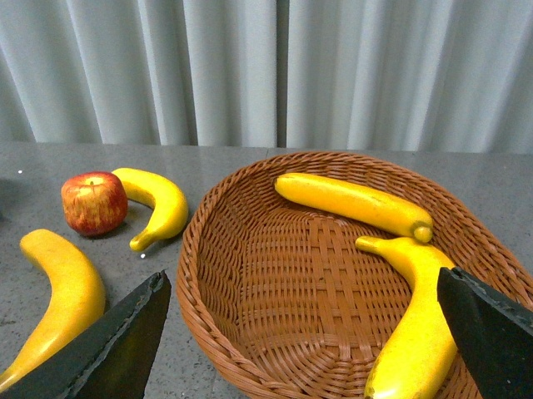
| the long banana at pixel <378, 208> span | 17 cm |
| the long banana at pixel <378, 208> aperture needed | 4 cm |
